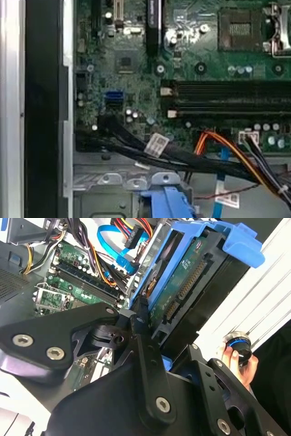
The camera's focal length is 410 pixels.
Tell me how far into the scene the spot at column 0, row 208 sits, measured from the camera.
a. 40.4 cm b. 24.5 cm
a
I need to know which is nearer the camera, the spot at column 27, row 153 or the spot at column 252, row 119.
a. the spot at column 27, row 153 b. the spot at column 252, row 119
a
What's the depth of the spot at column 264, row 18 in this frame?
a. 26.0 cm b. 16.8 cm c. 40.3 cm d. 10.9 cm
c
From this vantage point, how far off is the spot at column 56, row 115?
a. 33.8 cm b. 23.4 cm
b
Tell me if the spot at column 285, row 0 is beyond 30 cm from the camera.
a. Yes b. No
a
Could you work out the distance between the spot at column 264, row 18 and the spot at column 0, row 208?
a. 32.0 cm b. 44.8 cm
a
